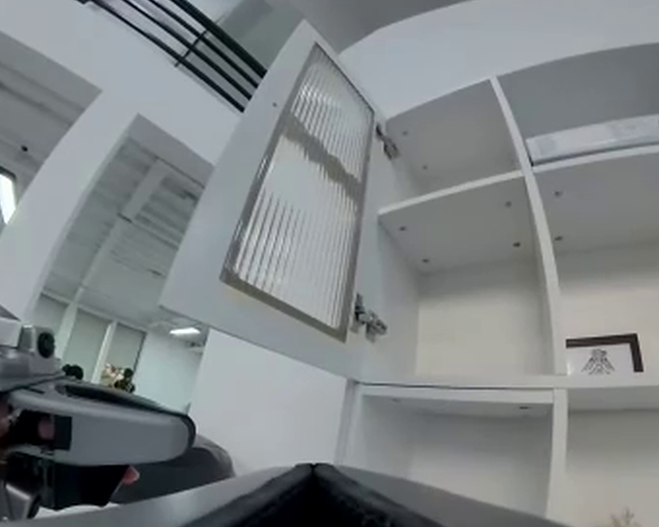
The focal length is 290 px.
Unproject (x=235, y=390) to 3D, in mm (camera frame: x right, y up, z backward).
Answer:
(-352, -463, -985)

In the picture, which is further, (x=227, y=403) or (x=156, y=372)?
(x=156, y=372)

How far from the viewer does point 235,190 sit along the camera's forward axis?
1.035 feet

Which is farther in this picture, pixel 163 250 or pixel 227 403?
pixel 163 250

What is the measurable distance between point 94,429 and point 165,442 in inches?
1.49

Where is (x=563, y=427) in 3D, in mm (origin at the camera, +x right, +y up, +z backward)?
(248, -160, -227)

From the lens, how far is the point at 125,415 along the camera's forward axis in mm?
117

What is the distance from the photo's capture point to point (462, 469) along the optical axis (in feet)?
1.387

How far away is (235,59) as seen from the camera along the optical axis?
6.971 feet

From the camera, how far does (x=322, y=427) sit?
0.672m

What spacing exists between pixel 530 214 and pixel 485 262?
0.611 ft

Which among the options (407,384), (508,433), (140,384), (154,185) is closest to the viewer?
(407,384)

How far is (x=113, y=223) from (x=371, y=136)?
110.42 inches

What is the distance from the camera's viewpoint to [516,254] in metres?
0.560

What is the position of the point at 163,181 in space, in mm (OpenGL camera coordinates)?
(-1188, 631, -1972)

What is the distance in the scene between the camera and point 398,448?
0.453 m

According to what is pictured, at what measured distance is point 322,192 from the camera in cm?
43.8

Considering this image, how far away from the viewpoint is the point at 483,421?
0.450 m

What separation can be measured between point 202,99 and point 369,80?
934 mm

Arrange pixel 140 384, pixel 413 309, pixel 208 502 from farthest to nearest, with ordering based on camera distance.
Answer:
pixel 140 384 → pixel 413 309 → pixel 208 502

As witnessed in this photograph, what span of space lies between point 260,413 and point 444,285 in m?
0.677

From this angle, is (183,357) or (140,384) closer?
(140,384)

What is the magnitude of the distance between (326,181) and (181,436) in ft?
1.300
